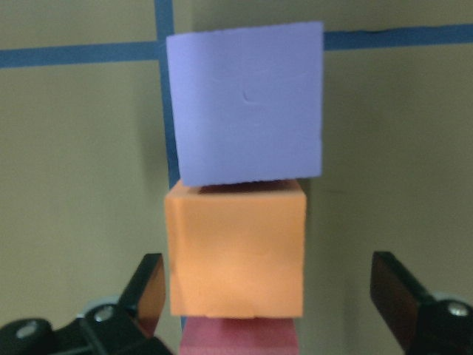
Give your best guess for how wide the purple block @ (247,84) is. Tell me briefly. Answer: About 5 centimetres across.
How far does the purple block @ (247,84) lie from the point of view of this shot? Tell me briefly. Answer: Depth: 11 centimetres.
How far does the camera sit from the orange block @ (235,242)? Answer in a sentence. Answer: It's 12 centimetres away.
